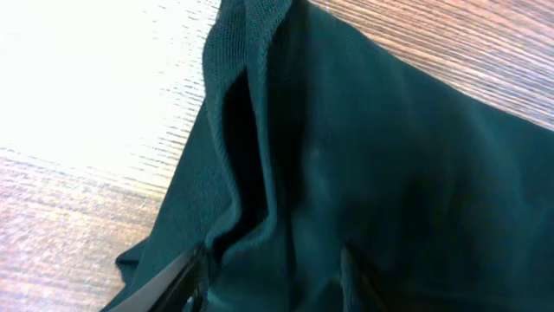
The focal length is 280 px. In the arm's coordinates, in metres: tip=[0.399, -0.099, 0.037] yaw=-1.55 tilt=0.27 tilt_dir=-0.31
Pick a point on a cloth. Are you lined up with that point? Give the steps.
Cloth: pixel (344, 155)
Spot straight below the gripper: (268, 212)
Gap right in the picture ≈ 0.036 m
Gap up in the picture ≈ 0.026 m
Picture right, in the arm's axes = (cos(yaw), sin(yaw)) = (cos(-1.55), sin(-1.55)) = (0.021, -1.000)
Picture up, in the arm's axes = (-sin(yaw), cos(yaw)) = (1.000, 0.021)
Move = gap right × picture right + gap up × picture up = 0.036 × (0.021, -1.000) + 0.026 × (1.000, 0.021) = (0.027, -0.035) m
Target = tip + move = (0.399, -0.099) + (0.027, -0.035) = (0.426, -0.134) m
Length of the move = √(0.027² + (-0.035)²) = 0.044 m
Lined up (within 0.02 m)? 0.044 ≥ 0.02, so no
